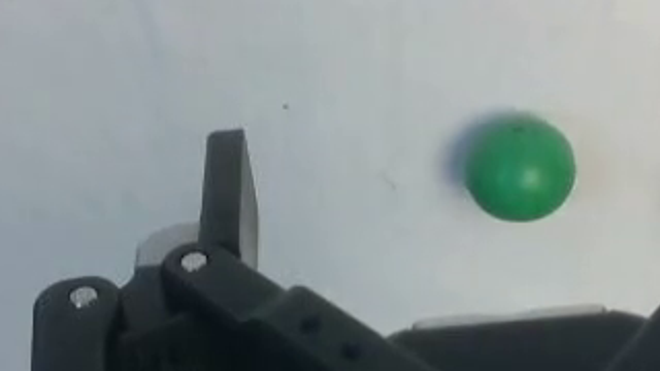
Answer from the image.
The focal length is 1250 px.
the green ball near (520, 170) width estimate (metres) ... 0.042
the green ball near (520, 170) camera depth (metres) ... 0.492
